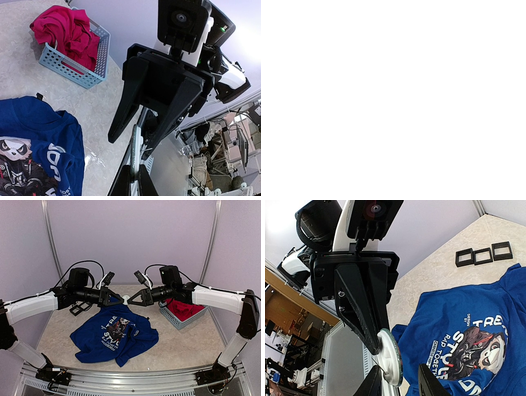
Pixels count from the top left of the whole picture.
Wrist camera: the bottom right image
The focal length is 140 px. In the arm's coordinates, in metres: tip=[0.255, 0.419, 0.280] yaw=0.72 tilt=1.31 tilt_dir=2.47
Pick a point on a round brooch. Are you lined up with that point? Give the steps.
Round brooch: pixel (389, 357)
Spot straight below the gripper: (398, 369)
Offset right in the image ≈ 0.005 m (measured parallel to the ground, though from here the point appears left of the landing spot)
Offset up in the image ≈ 0.004 m
Image right, in the arm's axes = (cos(yaw), sin(yaw)) = (cos(0.72), sin(0.72)) = (0.752, 0.659)
Image up, in the arm's axes = (-sin(yaw), cos(yaw)) = (-0.659, 0.752)
Move = offset right × image right + offset up × image up = 0.005 × (0.752, 0.659) + 0.004 × (-0.659, 0.752) = (0.001, 0.006) m
Target = tip + move = (0.255, 0.419) + (0.001, 0.006) = (0.256, 0.425) m
Length of the move = √(0.001² + 0.006²) = 0.006 m
Lined up (within 0.02 m)? 0.006 < 0.02, so yes
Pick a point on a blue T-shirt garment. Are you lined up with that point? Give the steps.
Blue T-shirt garment: pixel (461, 322)
Spot straight below the gripper: (398, 369)
Offset right in the image ≈ 0.039 m
Offset up in the image ≈ 0.176 m
Image right, in the arm's axes = (cos(yaw), sin(yaw)) = (cos(0.72), sin(0.72)) = (0.752, 0.659)
Image up, in the arm's axes = (-sin(yaw), cos(yaw)) = (-0.659, 0.752)
Move = offset right × image right + offset up × image up = 0.039 × (0.752, 0.659) + 0.176 × (-0.659, 0.752) = (-0.087, 0.158) m
Target = tip + move = (0.255, 0.419) + (-0.087, 0.158) = (0.168, 0.577) m
Length of the move = √((-0.087)² + 0.158²) = 0.180 m
Lined up (within 0.02 m)? 0.180 ≥ 0.02, so no
